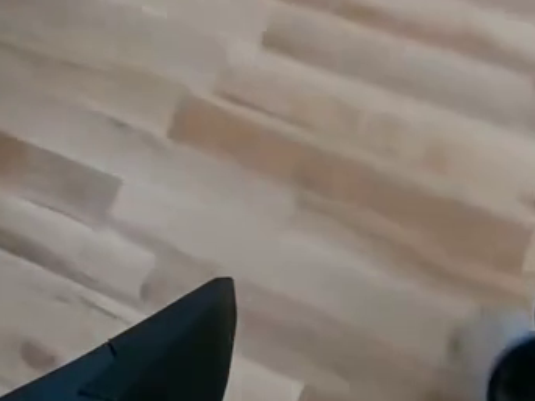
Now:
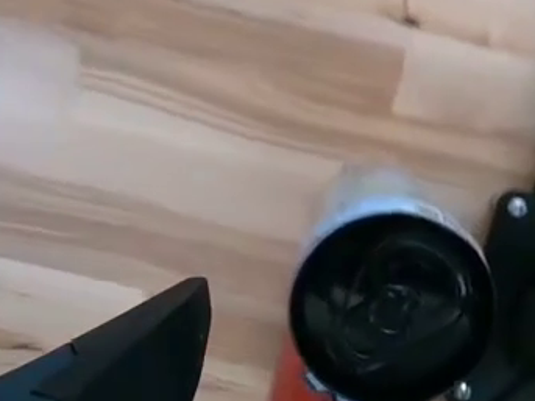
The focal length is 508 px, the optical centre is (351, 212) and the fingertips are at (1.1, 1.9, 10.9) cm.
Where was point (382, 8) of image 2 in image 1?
[521, 197]
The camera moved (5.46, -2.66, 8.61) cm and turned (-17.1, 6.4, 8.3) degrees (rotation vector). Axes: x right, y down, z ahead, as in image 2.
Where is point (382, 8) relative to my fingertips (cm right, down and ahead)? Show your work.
Same point in image 1: (521, 197)
Lens distortion: small
With the camera's turn undone = (521, 197) rotated by (17.1, -6.4, -8.3) degrees = (453, 21)
Shift in x = 453 - 382 = 71 px
Pixels from centre = 453 - 351 = 102 px
Depth = (focal length × move right - pixels from centre × move ahead) / shift = (508 × 5.46 - 102 × 8.61) / 71 = (2773.68 - 878.22) / 71 = 1895.46 / 71 = 26.7 cm
Right of the camera = (x - centre x) × depth / focal length = (382 - 351) × 26.7 / 508 = 1.6 cm
Down from the camera = (y - centre y) × depth / focal length = (8 - 212) × 26.7 / 508 = -10.7 cm
Offset = (right, down, depth) - fingertips = (1.6, -10.7, 26.7) - (1.1, 1.9, 10.9) = (0.5, -12.6, 15.8) cm
Between the fingers? no
